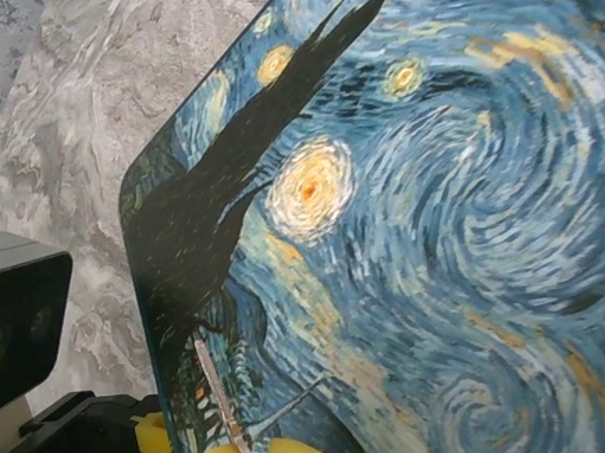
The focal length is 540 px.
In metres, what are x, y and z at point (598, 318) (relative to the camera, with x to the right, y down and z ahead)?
(0.042, 0.013, 0.080)

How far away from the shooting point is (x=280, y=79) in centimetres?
12.9

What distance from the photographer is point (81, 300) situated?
0.312 meters

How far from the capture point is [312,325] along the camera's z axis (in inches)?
4.25

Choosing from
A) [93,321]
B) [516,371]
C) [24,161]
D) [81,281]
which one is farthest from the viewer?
[24,161]

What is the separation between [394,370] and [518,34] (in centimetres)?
6.0

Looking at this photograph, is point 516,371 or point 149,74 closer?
point 516,371

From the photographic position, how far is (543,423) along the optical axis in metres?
0.080

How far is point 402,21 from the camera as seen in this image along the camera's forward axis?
0.111 m

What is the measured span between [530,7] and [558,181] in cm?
3.1

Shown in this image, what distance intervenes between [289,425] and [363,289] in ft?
0.101

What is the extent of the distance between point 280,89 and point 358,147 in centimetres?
3.0

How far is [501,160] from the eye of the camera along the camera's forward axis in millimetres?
92

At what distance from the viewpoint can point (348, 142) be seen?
0.111 meters

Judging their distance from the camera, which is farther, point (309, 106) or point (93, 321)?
point (93, 321)

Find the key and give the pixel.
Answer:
(219, 400)

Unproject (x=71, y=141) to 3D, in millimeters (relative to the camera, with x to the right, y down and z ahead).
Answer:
(-169, -63, 388)

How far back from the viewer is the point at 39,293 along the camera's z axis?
142 millimetres
